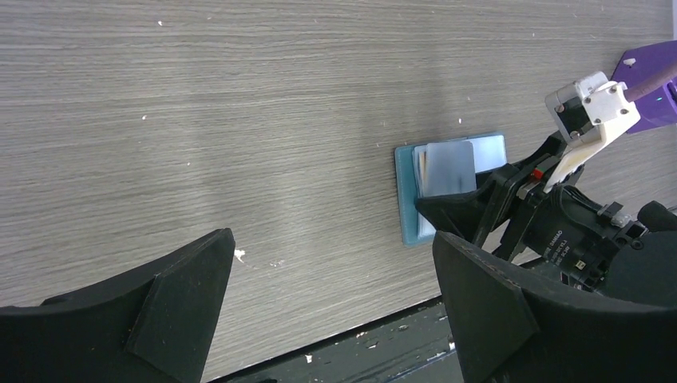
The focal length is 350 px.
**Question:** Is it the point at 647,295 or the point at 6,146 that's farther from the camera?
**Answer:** The point at 6,146

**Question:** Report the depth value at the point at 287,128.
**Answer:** 30.3 cm

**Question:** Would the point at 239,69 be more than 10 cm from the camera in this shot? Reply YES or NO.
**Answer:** YES

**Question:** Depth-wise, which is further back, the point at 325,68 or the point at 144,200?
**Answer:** The point at 325,68

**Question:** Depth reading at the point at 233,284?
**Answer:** 28.8 cm

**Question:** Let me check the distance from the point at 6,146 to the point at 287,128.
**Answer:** 19.1 cm

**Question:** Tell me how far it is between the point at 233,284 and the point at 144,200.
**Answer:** 9.6 cm

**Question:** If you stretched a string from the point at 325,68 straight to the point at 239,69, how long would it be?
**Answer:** 7.8 cm

